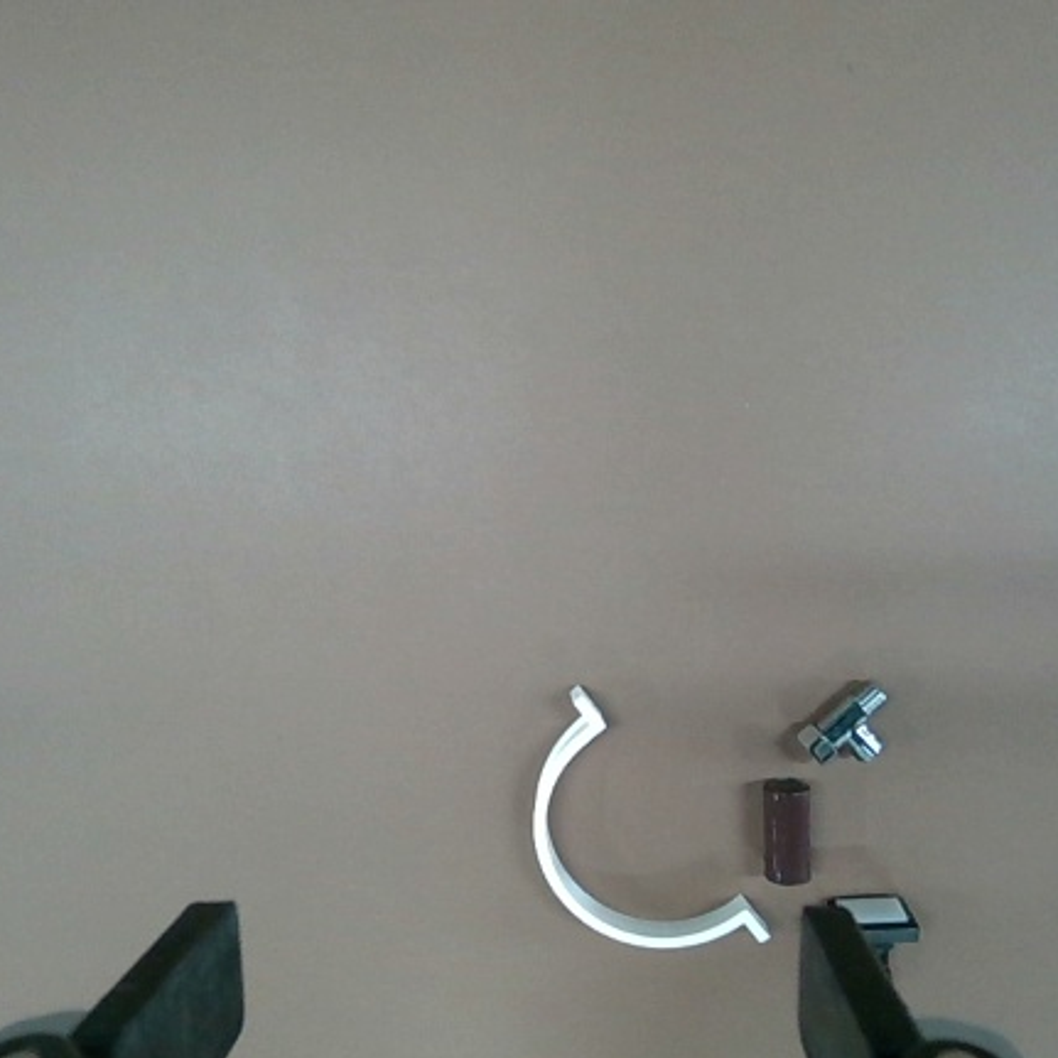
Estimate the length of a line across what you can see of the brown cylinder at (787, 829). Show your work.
True size: about 6.6 cm
Edges: (787, 779), (787, 884)
Size in the image = 884 - 779 = 105 px
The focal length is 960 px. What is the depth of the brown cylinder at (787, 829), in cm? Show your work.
Distance = focal length * true size / size in the image = 960 * 6.6 / 105 = 60.3 cm
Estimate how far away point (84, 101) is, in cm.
55.6
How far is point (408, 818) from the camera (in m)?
0.613
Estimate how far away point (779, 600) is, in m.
0.595
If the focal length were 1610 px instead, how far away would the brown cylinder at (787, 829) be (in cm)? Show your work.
Distance = focal length * true size / size in the image = 1610 * 6.6 / 105 = 101.2 cm
